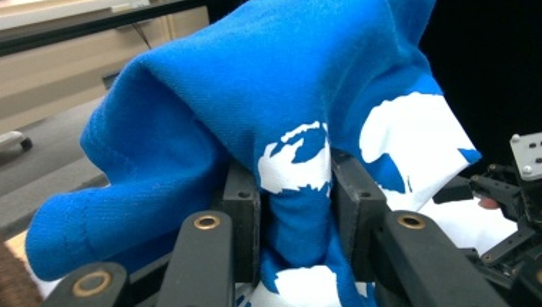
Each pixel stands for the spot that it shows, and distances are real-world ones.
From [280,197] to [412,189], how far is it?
50 mm

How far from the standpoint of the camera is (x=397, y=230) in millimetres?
68

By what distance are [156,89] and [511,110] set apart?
28.76 inches

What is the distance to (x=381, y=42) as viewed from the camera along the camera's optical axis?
0.323ft

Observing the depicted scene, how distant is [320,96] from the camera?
84 mm

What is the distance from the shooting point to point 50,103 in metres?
1.24

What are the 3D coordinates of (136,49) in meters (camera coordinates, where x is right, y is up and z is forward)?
(-0.626, 0.483, 1.412)

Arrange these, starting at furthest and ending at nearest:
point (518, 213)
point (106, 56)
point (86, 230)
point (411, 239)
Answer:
point (106, 56), point (518, 213), point (86, 230), point (411, 239)

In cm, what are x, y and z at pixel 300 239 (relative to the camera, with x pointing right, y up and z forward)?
(0.8, -2.4, 8.6)

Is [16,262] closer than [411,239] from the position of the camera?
No

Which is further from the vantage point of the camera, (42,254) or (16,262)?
(16,262)

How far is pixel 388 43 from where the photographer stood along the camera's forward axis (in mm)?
102

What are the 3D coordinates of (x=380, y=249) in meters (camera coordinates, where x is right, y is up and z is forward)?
(0.025, -0.022, 0.073)

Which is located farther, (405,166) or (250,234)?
(405,166)

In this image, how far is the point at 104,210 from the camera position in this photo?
8.9 cm

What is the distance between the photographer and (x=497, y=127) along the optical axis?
0.65 m

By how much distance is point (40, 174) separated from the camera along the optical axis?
1311mm

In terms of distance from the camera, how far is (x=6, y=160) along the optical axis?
1.40 meters

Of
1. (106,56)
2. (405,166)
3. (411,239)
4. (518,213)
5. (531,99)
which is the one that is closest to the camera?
(411,239)

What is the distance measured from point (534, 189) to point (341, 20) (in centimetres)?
26.3

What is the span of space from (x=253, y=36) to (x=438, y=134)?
7.4 centimetres

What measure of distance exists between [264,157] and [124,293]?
0.04 m
